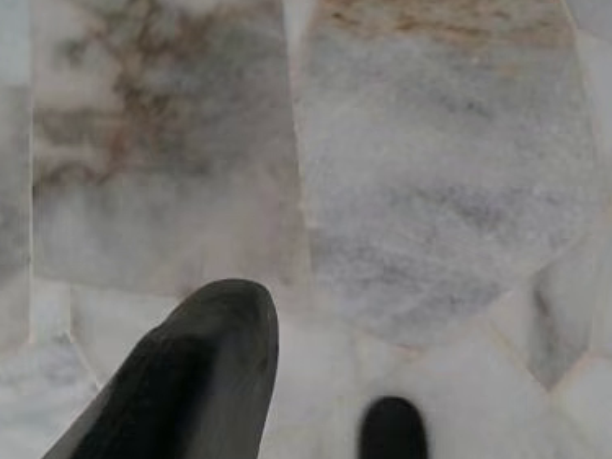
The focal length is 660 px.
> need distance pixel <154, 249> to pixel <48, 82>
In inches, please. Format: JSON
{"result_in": 10.0}
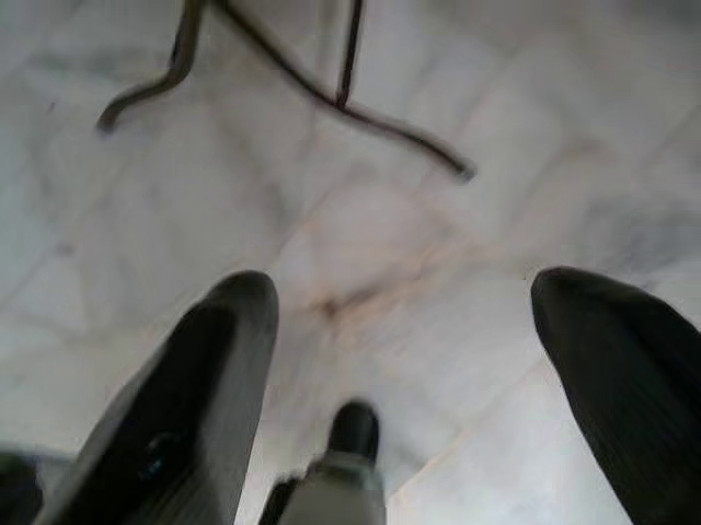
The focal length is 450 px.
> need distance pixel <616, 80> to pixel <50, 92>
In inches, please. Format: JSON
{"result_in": 42.9}
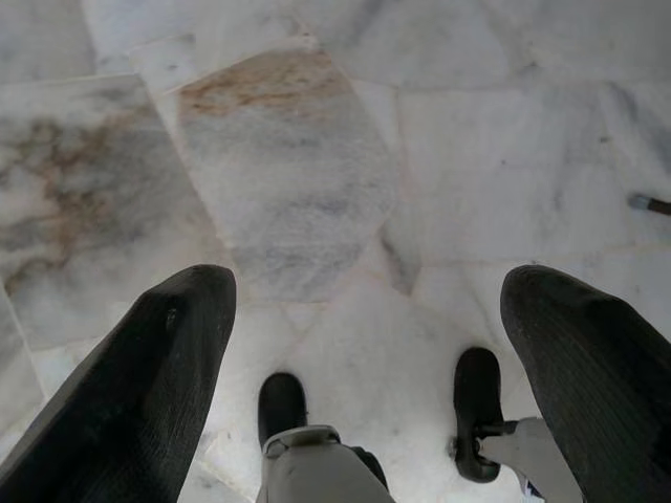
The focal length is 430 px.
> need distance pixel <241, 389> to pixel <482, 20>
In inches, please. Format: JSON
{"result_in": 31.8}
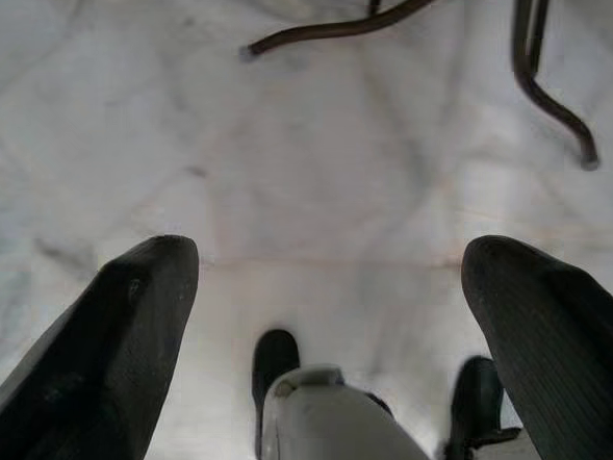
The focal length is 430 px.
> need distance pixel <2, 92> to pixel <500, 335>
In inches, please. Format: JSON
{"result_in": 38.6}
